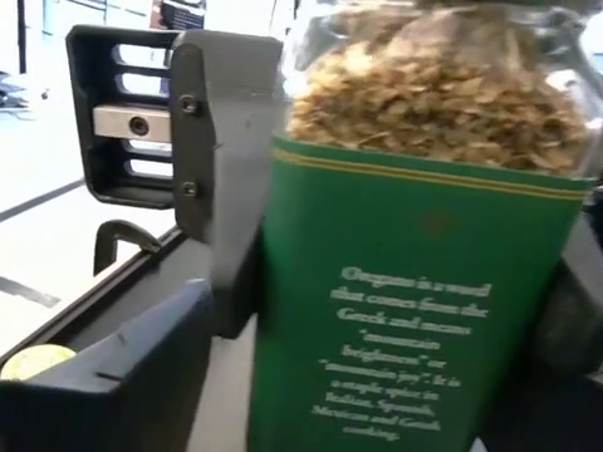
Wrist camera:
| distance, fingertips to the yellow lid (cm) | 26.1 |
| gripper translation to the green-lidded jar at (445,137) (cm; use signs: + is right and down and forward) | (+1.1, -4.8, -4.1) |
